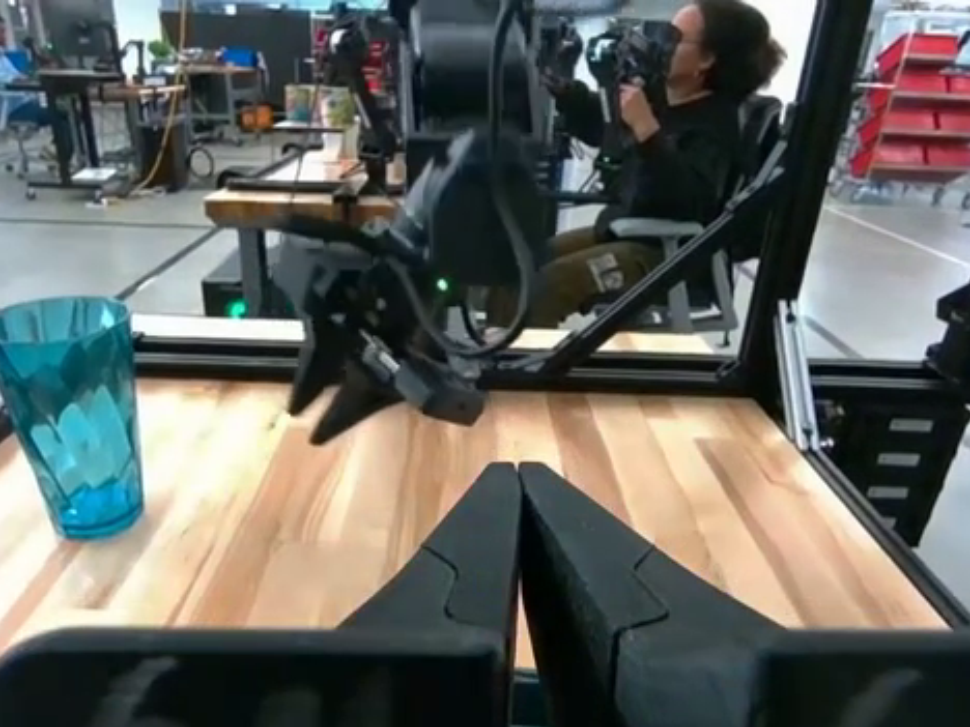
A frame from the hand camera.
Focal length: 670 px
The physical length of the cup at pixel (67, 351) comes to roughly 173mm.
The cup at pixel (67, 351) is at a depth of 426mm.
